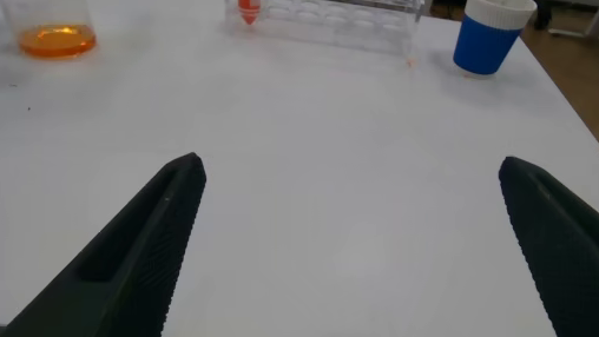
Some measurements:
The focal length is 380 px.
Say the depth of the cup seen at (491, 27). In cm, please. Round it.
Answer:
Somewhere near 43 cm.
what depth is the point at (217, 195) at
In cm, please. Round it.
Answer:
It's about 30 cm away.
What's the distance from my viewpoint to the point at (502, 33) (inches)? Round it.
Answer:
Its depth is about 17 in.
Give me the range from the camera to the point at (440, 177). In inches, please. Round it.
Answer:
The point at (440, 177) sits about 13 in away.
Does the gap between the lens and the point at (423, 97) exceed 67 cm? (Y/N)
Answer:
N
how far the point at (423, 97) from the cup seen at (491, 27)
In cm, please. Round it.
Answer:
It comes to 11 cm.
